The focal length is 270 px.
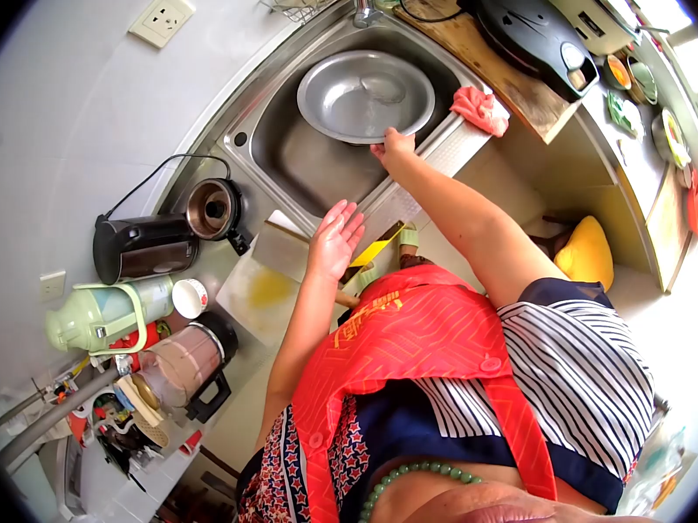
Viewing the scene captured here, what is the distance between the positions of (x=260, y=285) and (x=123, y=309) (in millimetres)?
361

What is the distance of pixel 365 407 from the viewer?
0.212 metres

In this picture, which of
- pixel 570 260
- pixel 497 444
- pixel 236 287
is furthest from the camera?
pixel 570 260

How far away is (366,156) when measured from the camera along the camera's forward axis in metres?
0.728

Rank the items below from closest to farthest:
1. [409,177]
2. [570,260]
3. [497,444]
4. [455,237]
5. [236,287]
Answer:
[497,444]
[455,237]
[409,177]
[236,287]
[570,260]

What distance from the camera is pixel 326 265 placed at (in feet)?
1.446

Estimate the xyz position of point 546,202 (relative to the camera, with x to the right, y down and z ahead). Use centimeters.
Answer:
(109.0, -32.6, 116.8)

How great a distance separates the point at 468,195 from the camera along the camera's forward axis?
337 mm

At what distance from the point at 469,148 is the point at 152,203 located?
2.627 ft

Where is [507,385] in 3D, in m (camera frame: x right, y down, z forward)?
(0.113, 0.090, 0.154)

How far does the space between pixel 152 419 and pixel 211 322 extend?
1.363 ft

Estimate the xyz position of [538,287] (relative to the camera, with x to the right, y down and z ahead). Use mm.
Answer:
(170, 23, 197)

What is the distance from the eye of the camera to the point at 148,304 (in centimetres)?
55.3

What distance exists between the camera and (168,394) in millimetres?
636

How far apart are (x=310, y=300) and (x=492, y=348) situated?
299mm

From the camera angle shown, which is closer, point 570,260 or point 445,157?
point 445,157

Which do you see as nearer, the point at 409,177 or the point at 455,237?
the point at 455,237

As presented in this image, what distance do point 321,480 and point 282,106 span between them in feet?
2.455

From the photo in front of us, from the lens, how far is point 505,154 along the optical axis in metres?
1.312

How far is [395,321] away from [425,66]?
2.177 ft

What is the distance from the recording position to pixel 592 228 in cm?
73.9

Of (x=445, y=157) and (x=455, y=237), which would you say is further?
(x=445, y=157)

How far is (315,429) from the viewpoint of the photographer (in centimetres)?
21.6
